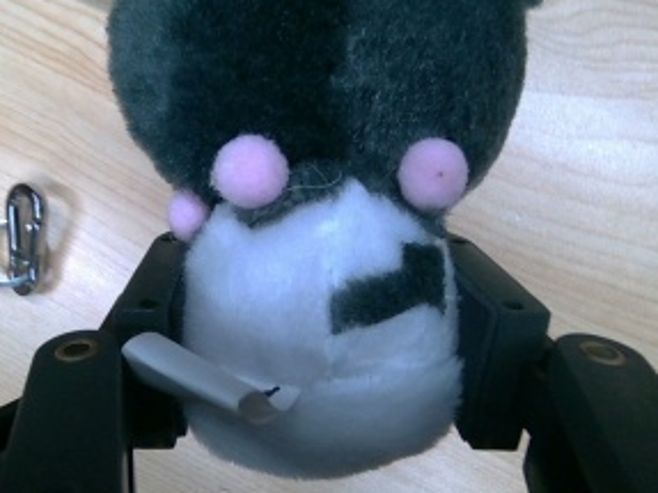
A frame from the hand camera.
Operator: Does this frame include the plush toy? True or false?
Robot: True.
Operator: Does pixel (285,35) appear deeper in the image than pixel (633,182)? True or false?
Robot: False.
